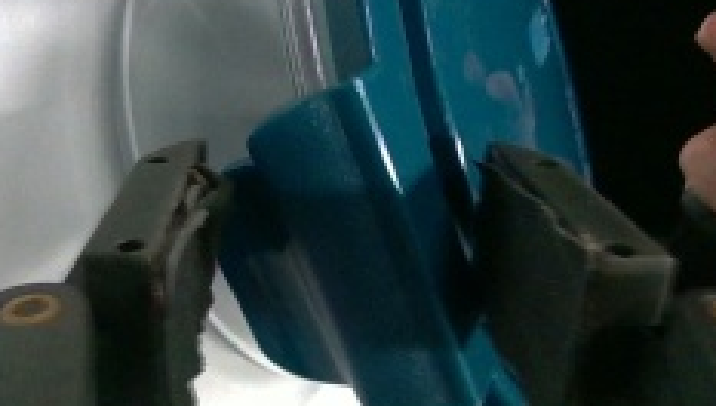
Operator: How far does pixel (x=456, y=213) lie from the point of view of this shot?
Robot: The camera is 10.2 centimetres from pixel (x=456, y=213).
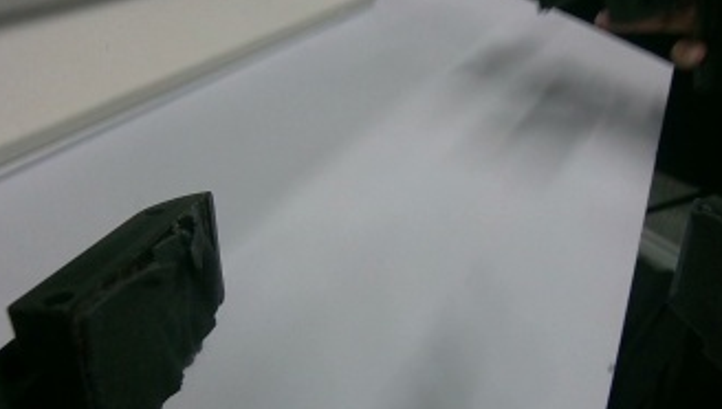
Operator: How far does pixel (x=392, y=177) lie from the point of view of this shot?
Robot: The camera is 25.0 centimetres from pixel (x=392, y=177).
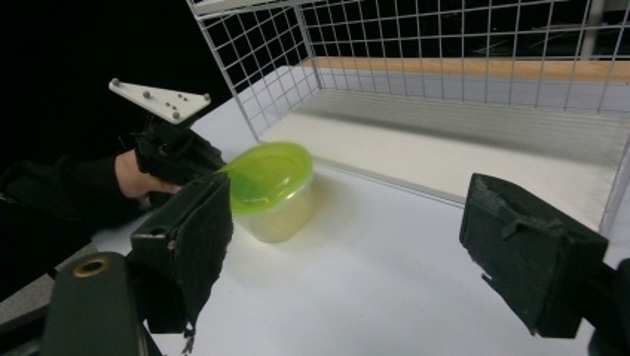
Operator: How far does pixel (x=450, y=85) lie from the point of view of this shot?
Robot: The camera is 45.0 centimetres from pixel (x=450, y=85).
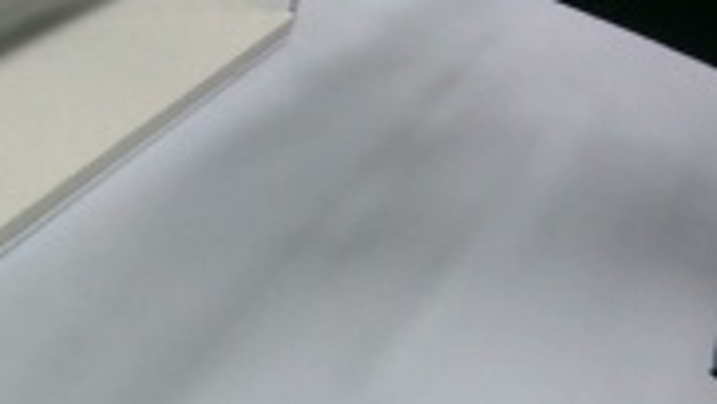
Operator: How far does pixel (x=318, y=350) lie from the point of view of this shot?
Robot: The camera is 30.8 centimetres from pixel (x=318, y=350).
